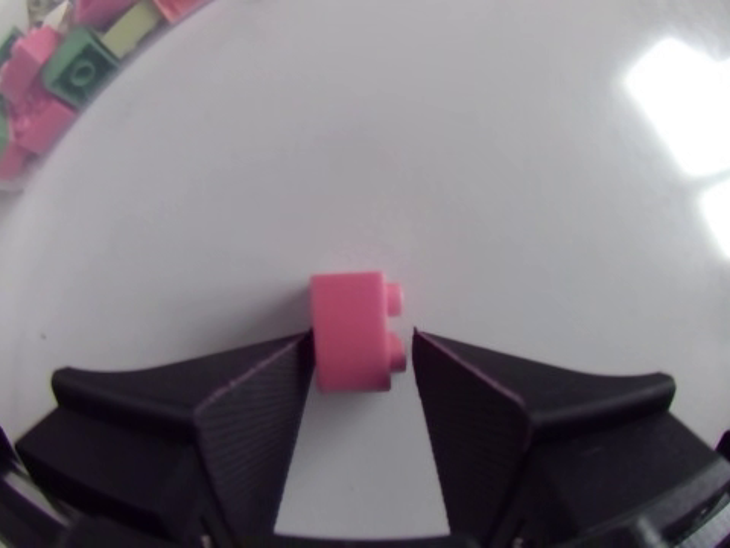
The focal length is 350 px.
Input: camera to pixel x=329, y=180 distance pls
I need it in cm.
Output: Somewhere near 11.9 cm.
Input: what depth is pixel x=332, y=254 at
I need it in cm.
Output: Pixel x=332, y=254 sits about 11.9 cm away.
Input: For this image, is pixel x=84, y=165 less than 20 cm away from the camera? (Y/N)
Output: Y
